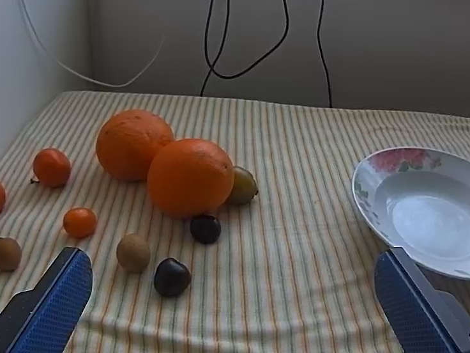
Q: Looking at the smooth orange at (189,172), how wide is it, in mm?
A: 67
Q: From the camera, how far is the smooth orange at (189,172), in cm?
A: 29
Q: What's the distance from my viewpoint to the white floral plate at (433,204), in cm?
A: 34
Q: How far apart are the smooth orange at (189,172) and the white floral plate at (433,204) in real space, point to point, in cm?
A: 23
